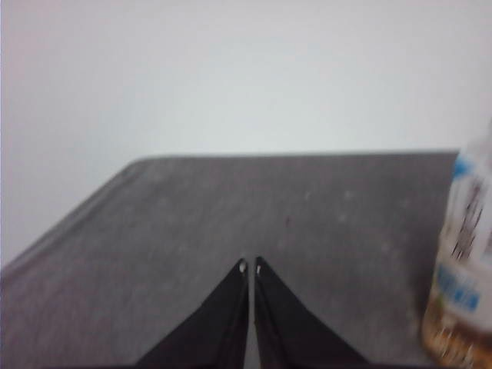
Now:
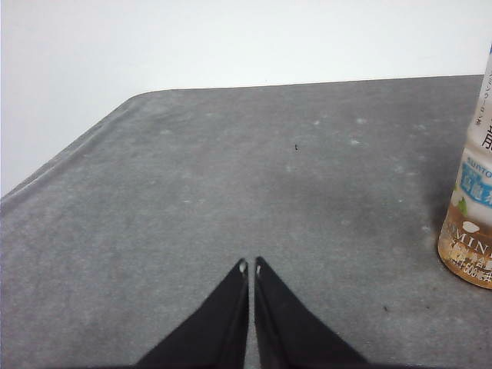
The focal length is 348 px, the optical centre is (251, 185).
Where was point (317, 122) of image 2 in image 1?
[307, 195]
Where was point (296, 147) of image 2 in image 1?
[287, 222]
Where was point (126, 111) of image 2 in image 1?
[126, 177]
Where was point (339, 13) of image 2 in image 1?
[327, 95]
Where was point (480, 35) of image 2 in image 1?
[455, 117]
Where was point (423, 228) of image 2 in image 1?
[407, 313]
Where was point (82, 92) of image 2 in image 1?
[84, 156]
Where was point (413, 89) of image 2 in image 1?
[396, 164]
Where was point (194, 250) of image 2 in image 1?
hidden
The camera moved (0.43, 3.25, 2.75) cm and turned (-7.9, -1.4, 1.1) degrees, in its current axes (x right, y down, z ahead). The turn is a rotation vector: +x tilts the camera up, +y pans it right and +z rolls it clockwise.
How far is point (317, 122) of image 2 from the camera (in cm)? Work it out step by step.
Match in image 1: (307, 195)
Lens distortion: small
Corrected for the turn = (307, 195) rotated by (7.9, 1.4, -1.1) degrees = (316, 146)
Shift in y = 146 - 122 = 24 px
Pixels from centre = 146 - 185 = -39 px
Depth = (focal length · move down - pixels from centre · move ahead) / shift = (348 · 3.25 - (-39) · 2.75) / 24 = (1131 - (-107.25)) / 24 = 1238.25 / 24 = 51.6 cm
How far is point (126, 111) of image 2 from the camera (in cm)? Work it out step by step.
Match in image 1: (126, 177)
Lens distortion: small
Corrected for the turn = (126, 177) rotated by (7.9, 1.4, -1.1) degrees = (133, 131)
Shift in y = 131 - 111 = 20 px
Pixels from centre = 131 - 185 = -54 px
Depth = (focal length · move down - pixels from centre · move ahead) / shift = (348 · 3.25 - (-54) · 2.75) / 20 = (1131 - (-148.5)) / 20 = 1279.5 / 20 = 64.0 cm
